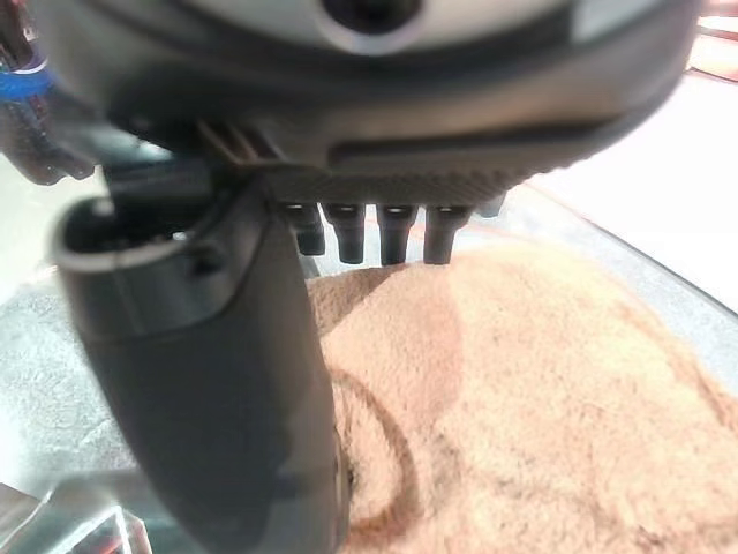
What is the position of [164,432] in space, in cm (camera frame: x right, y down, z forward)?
(-3.4, 2.4, 5.7)

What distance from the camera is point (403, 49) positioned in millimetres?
44

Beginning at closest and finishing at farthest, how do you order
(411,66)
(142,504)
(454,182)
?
(411,66), (454,182), (142,504)

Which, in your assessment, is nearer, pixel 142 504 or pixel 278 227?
pixel 278 227

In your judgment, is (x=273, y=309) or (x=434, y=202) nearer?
(x=273, y=309)

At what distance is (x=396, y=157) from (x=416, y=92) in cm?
1.1

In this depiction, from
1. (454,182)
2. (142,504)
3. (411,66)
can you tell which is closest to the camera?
(411,66)

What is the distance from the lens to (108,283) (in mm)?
45

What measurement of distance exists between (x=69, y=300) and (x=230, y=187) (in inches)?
1.06

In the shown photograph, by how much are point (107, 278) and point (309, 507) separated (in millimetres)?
66

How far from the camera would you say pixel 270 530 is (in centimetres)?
7.5

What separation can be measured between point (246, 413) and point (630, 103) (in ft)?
0.253

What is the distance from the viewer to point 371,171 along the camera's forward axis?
0.061 meters

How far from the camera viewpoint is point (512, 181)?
7.2 centimetres

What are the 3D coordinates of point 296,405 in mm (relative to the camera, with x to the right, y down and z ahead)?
(-14, 23, 69)

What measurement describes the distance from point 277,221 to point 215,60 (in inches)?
0.99

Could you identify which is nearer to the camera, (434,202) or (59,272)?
(59,272)

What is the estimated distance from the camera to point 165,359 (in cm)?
5.2

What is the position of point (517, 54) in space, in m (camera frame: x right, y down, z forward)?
(0.019, -0.030, 0.045)

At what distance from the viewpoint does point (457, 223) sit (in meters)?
0.115

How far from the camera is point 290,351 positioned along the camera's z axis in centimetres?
6.6

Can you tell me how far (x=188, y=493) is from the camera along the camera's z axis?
0.064 metres
